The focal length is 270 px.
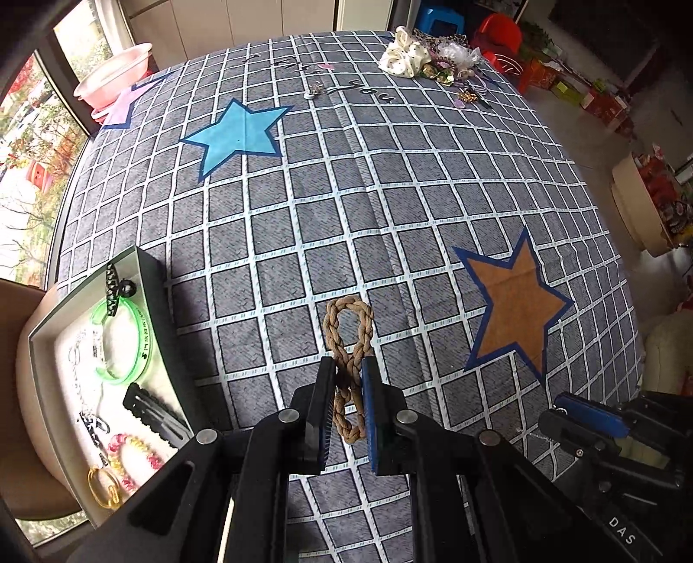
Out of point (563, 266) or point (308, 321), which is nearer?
point (308, 321)

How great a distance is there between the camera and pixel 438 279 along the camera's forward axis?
0.699ft

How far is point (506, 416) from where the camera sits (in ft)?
0.62

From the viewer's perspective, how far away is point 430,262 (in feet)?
0.71

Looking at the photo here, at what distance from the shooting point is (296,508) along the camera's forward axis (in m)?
0.16

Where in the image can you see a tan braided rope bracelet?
(349,320)

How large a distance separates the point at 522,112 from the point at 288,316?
49.9 centimetres

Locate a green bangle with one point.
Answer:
(129, 342)

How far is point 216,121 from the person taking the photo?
0.776ft

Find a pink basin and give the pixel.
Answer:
(112, 75)

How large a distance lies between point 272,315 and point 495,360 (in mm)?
188

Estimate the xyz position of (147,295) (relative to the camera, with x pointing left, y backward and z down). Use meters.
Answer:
(0.148, -0.155, 0.000)

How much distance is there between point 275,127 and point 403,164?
0.467 ft

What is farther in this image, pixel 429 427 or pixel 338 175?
pixel 338 175

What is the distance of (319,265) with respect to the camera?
8.12 inches

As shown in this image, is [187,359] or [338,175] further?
[338,175]

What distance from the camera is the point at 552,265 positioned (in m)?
0.23

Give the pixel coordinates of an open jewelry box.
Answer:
[48, 329]

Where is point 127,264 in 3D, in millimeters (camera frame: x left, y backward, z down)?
(189, -169, -27)

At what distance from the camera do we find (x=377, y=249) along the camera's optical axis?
0.693 feet

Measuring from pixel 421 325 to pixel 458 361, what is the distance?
43mm
